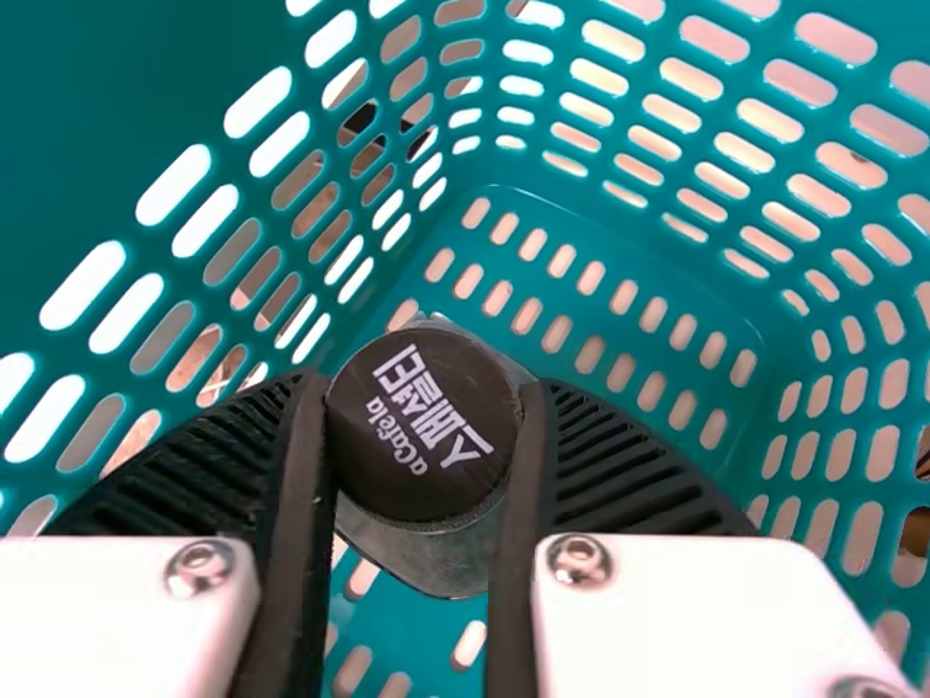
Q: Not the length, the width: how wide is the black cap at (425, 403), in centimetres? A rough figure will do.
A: 4 centimetres
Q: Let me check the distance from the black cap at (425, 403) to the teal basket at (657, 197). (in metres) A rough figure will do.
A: 0.21 metres
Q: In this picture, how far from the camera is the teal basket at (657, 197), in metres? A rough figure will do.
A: 0.27 metres
